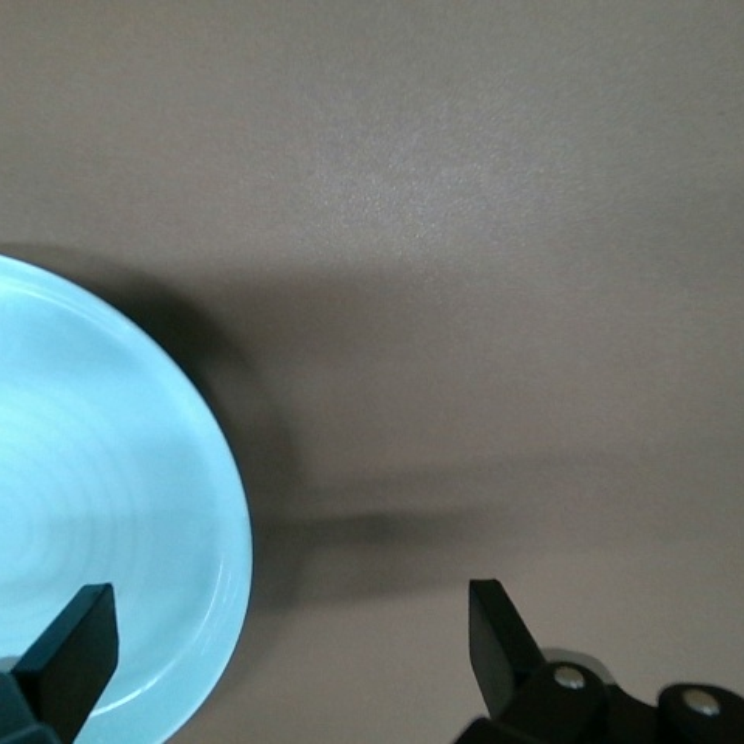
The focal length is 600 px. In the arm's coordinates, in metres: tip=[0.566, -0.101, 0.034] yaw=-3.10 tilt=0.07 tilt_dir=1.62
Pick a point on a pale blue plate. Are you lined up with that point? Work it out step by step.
Pale blue plate: at (27, 456)
Going straight down, the gripper lands at: (299, 531)
Gap right in the picture: about -0.088 m
Gap up in the picture: about 0.028 m
Picture right, in the arm's axes = (cos(yaw), sin(yaw)) = (cos(-3.10), sin(-3.10)) = (-0.999, -0.042)
Picture up, in the arm's axes = (-sin(yaw), cos(yaw)) = (0.042, -0.999)
Move = gap right * picture right + gap up * picture up = -0.088 * (-0.999, -0.042) + 0.028 * (0.042, -0.999) = (0.089, -0.024) m
Target = tip + move = (0.566, -0.101) + (0.089, -0.024) = (0.655, -0.125) m
Distance to move = sqrt(0.089^2 + (-0.024)^2) = 0.092 m
Lined up (within 0.02 m)? 0.092 >= 0.02, so no
